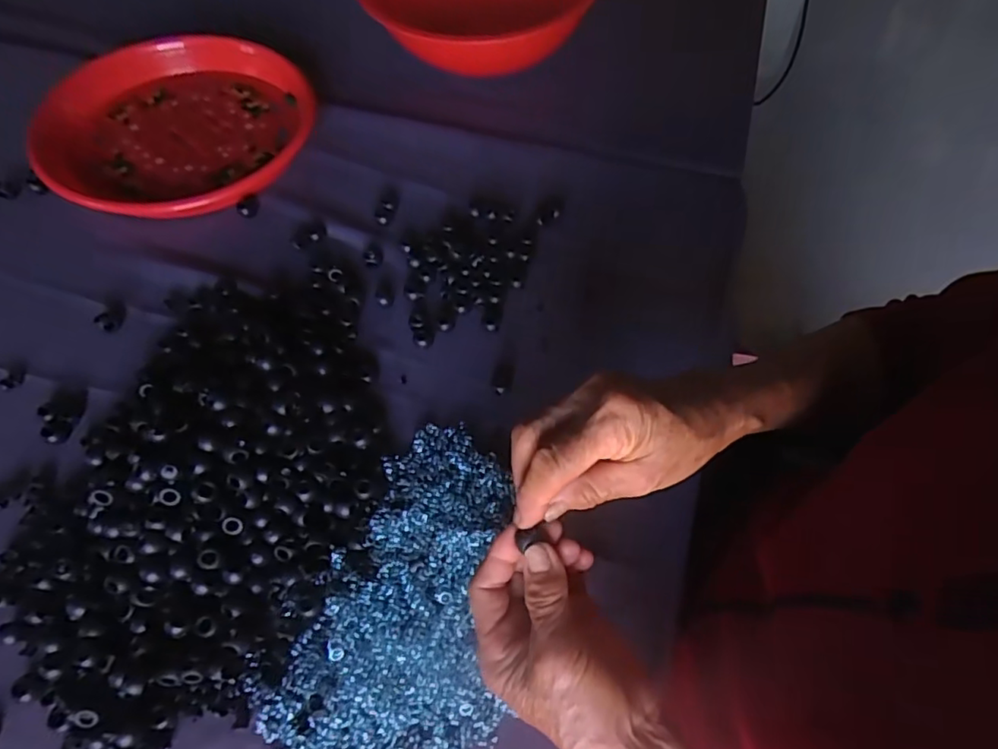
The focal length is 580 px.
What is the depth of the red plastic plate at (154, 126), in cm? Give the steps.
Endpoints: (27, 145), (317, 111)
Physical span ≈ 27.4 cm
Apparent span = √((317 - 27)² + (145 - 111)²) = 292 px
Depth = focal length × physical span / apparent span = 580 × 27.4 / 292 = 54.4 cm
